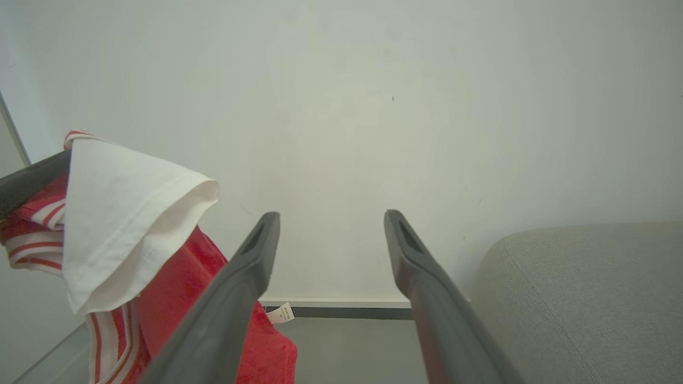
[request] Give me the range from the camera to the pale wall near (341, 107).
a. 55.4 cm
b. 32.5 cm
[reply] a. 55.4 cm
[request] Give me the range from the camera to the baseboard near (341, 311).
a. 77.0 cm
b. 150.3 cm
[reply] a. 77.0 cm
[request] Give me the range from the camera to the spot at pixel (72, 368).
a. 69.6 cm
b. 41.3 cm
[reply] a. 69.6 cm
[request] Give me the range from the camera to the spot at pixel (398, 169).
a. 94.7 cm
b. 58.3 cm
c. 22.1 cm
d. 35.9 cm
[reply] b. 58.3 cm
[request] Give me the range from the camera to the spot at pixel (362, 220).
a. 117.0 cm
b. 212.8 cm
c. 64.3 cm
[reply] c. 64.3 cm
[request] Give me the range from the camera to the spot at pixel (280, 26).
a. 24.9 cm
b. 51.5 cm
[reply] b. 51.5 cm
